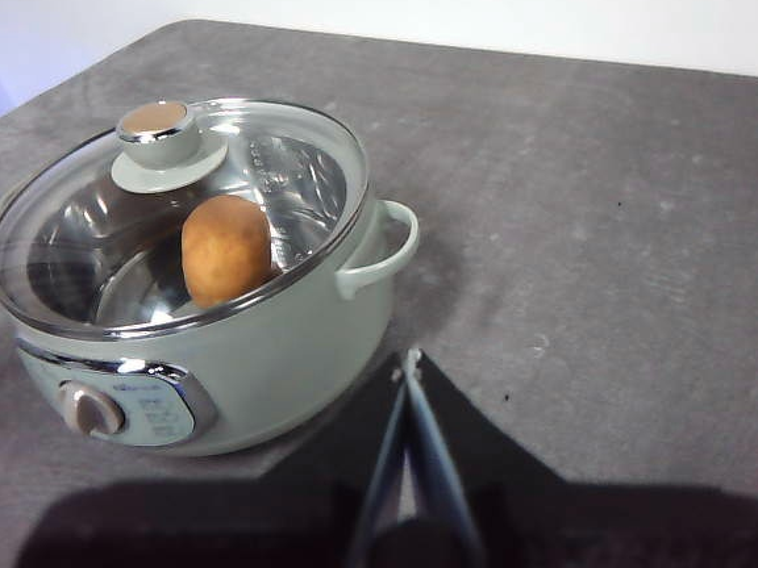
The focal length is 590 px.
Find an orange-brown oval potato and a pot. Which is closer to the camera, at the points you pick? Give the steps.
Orange-brown oval potato: at (227, 241), depth ~ 39.6 cm
Pot: at (144, 368), depth ~ 31.2 cm
Comparison: 31.2 < 39.6
Closer: pot
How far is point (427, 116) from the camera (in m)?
0.702
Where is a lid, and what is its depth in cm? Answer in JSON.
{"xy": [86, 243], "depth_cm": 43.2}
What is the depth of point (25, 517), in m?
0.379
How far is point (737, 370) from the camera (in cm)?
40.5
